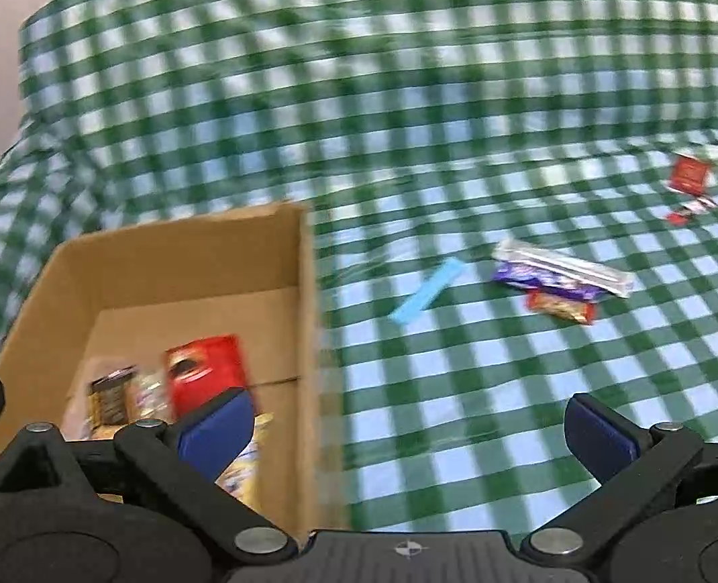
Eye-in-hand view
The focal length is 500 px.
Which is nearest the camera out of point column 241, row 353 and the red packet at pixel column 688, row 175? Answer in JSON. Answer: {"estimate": "point column 241, row 353"}
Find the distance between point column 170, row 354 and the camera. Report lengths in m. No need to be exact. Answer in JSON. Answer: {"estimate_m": 0.46}
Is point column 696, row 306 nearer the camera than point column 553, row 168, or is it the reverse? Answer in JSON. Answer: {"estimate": "point column 696, row 306"}
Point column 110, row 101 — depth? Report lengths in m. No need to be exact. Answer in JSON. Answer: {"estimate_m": 0.64}
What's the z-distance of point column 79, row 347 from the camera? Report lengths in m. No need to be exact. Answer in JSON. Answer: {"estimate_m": 0.48}
